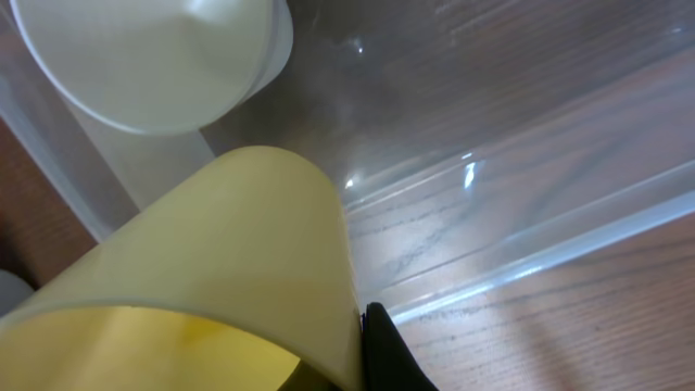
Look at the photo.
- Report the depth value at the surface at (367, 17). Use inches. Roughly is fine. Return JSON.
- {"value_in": 7}
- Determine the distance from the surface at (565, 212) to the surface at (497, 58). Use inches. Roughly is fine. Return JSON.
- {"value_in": 4}
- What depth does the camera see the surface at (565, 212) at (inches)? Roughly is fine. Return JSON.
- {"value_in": 8}
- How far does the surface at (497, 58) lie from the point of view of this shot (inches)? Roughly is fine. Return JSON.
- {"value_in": 7}
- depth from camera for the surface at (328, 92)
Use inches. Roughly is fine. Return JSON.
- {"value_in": 7}
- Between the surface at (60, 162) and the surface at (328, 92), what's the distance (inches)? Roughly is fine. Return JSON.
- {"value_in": 7}
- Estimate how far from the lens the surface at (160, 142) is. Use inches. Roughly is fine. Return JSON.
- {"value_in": 8}
